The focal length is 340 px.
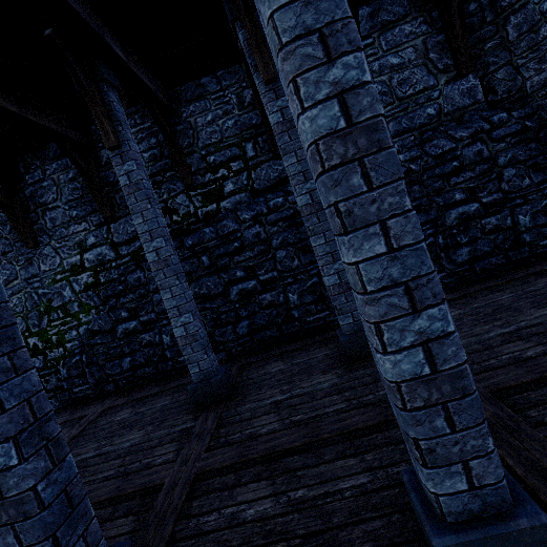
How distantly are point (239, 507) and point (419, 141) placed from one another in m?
7.03

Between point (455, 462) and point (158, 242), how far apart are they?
4.48 meters

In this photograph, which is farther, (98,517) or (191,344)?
(191,344)

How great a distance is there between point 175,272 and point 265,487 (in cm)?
317

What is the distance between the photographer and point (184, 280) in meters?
5.27

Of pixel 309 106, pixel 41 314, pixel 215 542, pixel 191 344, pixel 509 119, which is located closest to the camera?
pixel 309 106

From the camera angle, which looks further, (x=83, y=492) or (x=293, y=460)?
(x=293, y=460)

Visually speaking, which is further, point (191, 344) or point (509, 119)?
point (509, 119)

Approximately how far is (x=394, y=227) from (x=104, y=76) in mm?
5135

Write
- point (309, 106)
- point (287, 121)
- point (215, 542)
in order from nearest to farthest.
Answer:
point (309, 106)
point (215, 542)
point (287, 121)

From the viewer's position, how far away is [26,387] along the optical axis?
2033 millimetres

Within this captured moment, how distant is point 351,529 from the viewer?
2.33 m

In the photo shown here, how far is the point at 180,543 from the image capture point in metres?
2.70

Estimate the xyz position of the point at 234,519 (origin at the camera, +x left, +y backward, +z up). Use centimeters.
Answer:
(32, -276, -200)

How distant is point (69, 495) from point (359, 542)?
6.14ft

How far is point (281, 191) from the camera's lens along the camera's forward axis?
725 cm

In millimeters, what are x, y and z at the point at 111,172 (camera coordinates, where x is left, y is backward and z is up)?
(3731, -7545, 2325)

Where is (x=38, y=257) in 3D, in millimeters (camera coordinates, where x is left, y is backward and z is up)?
(5684, -7869, 387)

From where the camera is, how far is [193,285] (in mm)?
7274

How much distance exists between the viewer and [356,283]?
1.69m

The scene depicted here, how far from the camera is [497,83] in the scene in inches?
269

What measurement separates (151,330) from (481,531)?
715cm

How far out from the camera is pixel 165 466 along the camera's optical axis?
12.6 feet
